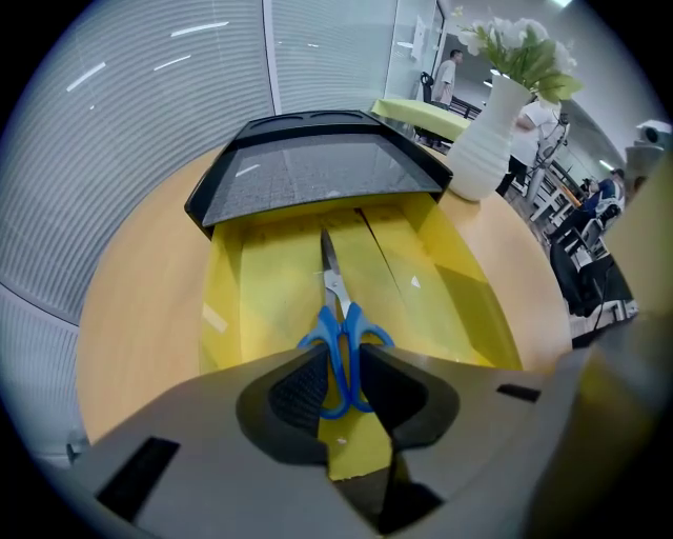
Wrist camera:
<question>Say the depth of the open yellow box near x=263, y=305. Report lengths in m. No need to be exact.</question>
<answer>0.12 m.</answer>
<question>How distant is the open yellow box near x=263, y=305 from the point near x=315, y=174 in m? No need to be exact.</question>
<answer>0.12 m.</answer>
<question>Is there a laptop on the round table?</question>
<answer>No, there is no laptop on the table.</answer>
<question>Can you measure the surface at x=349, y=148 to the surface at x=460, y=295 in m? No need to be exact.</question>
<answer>0.19 m.</answer>
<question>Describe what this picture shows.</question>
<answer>A gripper is at the blue handles of a pair of scissors over a yellow-lined box with a dark lid on a wooden table, with a vase of white flowers and people in an office-like room behind.</answer>
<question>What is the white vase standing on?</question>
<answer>The white vase is standing on the light wooden table.</answer>
